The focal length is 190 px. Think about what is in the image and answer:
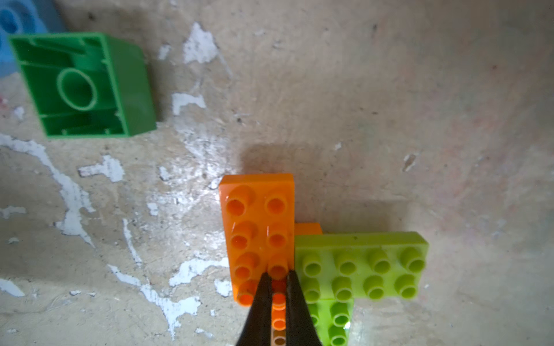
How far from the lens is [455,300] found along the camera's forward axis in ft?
0.43

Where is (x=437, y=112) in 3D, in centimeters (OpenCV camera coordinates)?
(7.6, -2.7, 9.2)

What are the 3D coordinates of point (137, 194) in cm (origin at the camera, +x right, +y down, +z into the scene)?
(-7.5, 1.1, 10.5)

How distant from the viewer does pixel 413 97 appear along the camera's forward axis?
0.294ft

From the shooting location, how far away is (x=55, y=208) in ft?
0.35

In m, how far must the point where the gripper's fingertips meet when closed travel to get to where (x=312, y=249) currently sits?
0.02

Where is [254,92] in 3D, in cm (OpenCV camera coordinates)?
(-1.0, -3.4, 8.9)

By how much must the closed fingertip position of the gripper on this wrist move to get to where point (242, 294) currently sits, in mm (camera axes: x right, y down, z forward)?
(-17, 6, 1)

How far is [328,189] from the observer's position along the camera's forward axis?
104 millimetres

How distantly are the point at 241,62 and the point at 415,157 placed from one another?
0.10 meters

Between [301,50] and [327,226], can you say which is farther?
[327,226]

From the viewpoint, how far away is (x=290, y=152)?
9.8 centimetres

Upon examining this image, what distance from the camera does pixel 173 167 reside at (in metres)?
0.10

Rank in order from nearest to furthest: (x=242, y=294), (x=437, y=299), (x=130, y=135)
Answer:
(x=130, y=135)
(x=242, y=294)
(x=437, y=299)

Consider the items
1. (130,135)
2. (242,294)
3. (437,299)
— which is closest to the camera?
(130,135)

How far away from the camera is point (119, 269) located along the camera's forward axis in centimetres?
12.2

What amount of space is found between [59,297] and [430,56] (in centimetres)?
25.0

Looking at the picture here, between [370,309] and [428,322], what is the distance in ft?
0.15

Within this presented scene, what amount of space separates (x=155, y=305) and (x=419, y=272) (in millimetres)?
160

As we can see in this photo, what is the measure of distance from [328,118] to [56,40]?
0.342ft

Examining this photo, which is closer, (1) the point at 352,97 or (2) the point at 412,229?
(1) the point at 352,97

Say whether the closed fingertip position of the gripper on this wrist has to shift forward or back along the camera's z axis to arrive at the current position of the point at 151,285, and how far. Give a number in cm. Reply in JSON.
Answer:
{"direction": "forward", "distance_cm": 3.1}

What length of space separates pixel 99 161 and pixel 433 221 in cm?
18.3

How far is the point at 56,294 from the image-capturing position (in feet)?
0.42

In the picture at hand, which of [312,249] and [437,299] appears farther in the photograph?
[437,299]

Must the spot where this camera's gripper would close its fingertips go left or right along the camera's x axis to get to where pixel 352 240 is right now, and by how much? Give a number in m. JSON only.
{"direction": "right", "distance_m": 0.037}

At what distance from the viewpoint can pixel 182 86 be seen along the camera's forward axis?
0.289 feet
